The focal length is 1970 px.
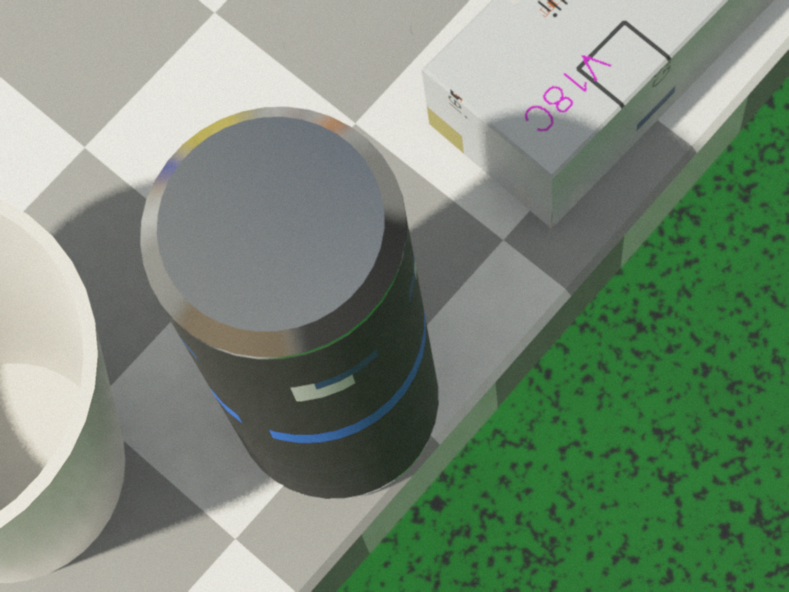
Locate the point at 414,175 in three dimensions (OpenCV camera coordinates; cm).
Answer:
(0.5, -3.2, 53.1)

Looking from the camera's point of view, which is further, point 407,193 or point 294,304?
point 407,193

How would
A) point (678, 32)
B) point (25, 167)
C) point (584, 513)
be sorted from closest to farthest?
point (678, 32) → point (25, 167) → point (584, 513)

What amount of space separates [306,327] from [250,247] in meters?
0.02

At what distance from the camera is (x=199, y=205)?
1.274ft

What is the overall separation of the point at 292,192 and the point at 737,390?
92.5cm

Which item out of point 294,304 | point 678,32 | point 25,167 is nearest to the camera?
point 294,304

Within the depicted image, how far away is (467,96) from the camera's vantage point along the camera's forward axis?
498 mm

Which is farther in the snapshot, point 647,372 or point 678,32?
point 647,372

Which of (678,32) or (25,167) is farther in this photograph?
(25,167)

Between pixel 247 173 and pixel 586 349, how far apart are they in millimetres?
918

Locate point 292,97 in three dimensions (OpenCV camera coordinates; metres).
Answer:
(-0.028, -0.055, 0.541)

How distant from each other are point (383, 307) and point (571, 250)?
143mm

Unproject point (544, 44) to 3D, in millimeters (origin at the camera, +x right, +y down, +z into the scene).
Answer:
(38, -64, 501)

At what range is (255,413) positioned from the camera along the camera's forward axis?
16.86 inches

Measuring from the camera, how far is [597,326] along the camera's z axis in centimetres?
129.7

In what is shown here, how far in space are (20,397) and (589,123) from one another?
0.537 feet

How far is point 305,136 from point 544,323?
0.472 ft

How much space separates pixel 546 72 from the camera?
1.634 feet

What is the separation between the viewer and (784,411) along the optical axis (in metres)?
1.27

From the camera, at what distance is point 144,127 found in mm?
542

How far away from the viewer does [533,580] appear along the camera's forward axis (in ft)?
4.09

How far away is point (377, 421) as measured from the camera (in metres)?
0.45
